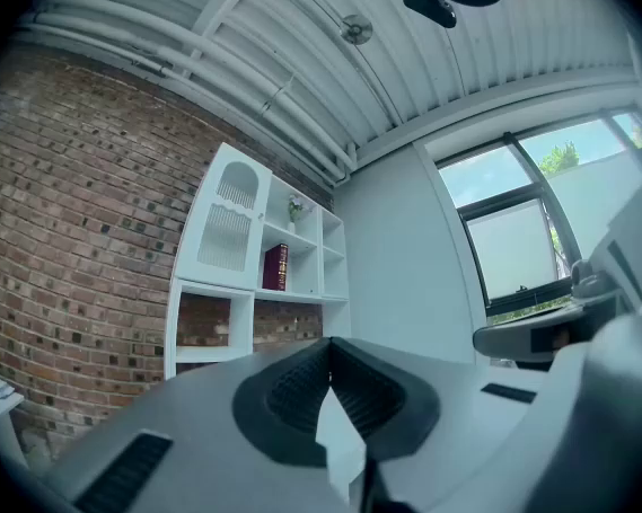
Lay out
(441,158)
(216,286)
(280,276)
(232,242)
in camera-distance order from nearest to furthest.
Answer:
(216,286) → (232,242) → (280,276) → (441,158)

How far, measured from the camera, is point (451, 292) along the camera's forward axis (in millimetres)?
957

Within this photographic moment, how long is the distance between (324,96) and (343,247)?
1.382 metres

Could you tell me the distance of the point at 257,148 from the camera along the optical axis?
1256mm

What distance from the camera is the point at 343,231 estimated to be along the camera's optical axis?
1.304 m

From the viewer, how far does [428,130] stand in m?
1.247

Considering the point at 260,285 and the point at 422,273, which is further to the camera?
the point at 422,273

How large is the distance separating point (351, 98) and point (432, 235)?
140.8cm

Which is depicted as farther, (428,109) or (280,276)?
(428,109)

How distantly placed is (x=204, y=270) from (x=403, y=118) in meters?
2.081

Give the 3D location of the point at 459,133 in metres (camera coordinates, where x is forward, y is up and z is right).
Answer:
(1.127, 1.183, 1.325)

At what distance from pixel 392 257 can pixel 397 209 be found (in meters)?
0.439

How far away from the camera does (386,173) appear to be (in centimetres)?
153.3

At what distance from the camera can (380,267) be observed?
4.383 ft

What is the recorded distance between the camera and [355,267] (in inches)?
58.51

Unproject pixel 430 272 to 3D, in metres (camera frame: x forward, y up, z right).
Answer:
(1.081, -0.115, 0.776)

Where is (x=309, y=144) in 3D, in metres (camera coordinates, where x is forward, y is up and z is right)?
(1.290, 0.950, -0.101)

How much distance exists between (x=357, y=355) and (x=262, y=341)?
3.304ft

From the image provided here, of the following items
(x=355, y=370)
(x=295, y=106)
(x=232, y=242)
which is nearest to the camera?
(x=355, y=370)

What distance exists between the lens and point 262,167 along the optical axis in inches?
32.09

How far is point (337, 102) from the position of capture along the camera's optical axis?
123.8cm

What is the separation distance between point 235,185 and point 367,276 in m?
1.156

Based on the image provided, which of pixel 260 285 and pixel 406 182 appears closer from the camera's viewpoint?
pixel 260 285
